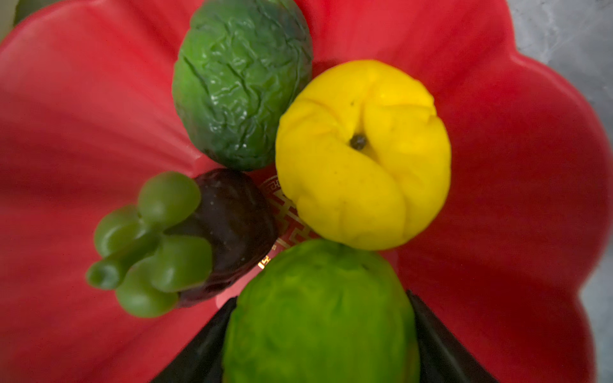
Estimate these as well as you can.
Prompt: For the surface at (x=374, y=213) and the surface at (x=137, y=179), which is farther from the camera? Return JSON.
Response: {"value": "surface at (x=137, y=179)"}

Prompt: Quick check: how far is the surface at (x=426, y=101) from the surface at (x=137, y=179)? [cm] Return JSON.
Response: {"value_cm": 14.3}

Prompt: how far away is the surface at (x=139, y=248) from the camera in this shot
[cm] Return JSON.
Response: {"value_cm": 6.8}

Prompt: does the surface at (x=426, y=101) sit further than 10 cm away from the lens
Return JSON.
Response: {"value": false}

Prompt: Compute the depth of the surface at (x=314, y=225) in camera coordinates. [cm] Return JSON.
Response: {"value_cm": 7.6}

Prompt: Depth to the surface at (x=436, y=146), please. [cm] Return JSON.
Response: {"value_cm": 6.7}

